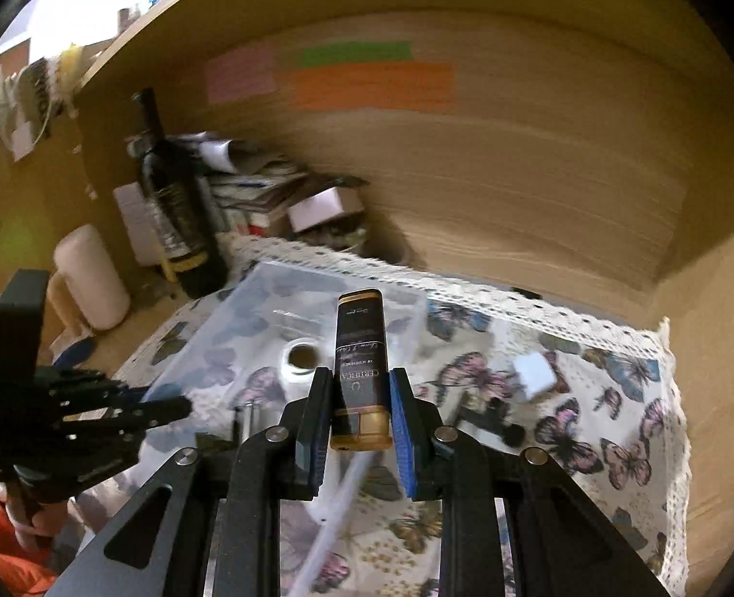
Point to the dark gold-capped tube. (361, 362)
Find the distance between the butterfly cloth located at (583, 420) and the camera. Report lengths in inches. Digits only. 8.2
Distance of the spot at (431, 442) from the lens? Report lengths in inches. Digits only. 3.0
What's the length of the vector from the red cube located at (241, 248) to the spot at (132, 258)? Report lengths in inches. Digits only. Not in frame
